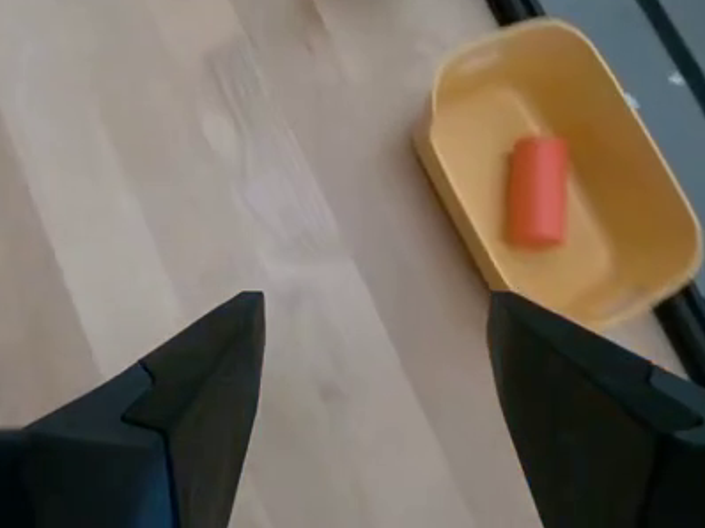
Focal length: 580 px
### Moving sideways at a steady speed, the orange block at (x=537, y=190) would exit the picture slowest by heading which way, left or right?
left

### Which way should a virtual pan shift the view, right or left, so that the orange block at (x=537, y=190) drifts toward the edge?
left

